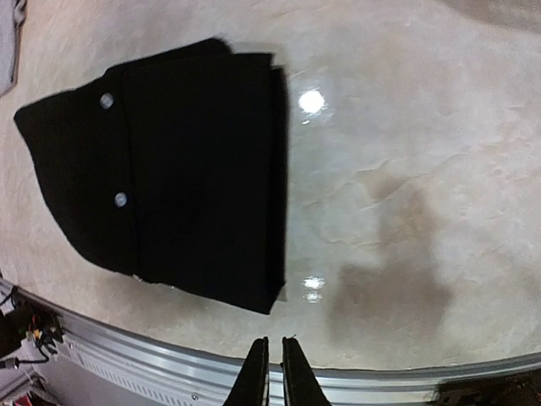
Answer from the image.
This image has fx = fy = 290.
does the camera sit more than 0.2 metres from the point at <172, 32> Yes.
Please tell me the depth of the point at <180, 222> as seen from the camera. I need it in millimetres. 238 millimetres.
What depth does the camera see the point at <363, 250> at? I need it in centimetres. 23.2 centimetres.
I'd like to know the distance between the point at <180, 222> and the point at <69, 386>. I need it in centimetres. 60.7 centimetres.
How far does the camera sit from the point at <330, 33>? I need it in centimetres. 20.7 centimetres.
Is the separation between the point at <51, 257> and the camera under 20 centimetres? No.
